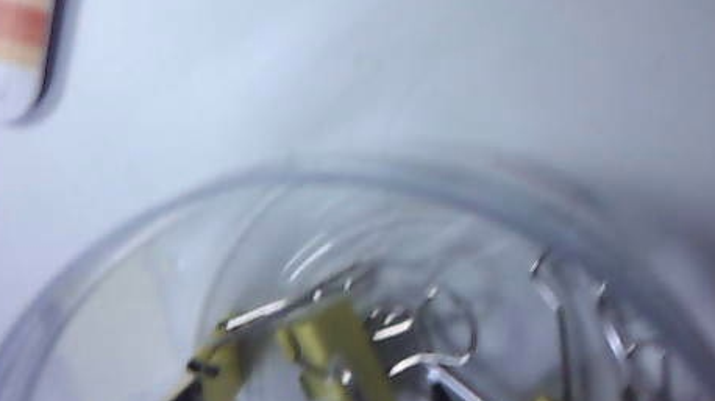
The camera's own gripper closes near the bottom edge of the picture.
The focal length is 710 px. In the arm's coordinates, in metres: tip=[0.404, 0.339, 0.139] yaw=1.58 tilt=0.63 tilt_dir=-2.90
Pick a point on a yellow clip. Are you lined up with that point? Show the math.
Yellow clip: pixel (327, 344)
Spot straight below the gripper: (382, 321)
Gap right in the picture ≈ -0.008 m
Gap up in the picture ≈ -0.002 m
Picture right, in the arm's axes = (cos(yaw), sin(yaw)) = (cos(1.58), sin(1.58)) = (-0.009, 1.000)
Picture up, in the arm's axes = (-sin(yaw), cos(yaw)) = (-1.000, -0.009)
Move = gap right × picture right + gap up × picture up = -0.008 × (-0.009, 1.000) + (-0.002) × (-1.000, -0.009) = (0.002, -0.008) m
New position = tip + move = (0.404, 0.339) + (0.002, -0.008) = (0.406, 0.331) m
Distance to move = √(0.002² + (-0.008)²) = 0.008 m
Lined up (within 0.02 m)? 0.008 < 0.02, so yes
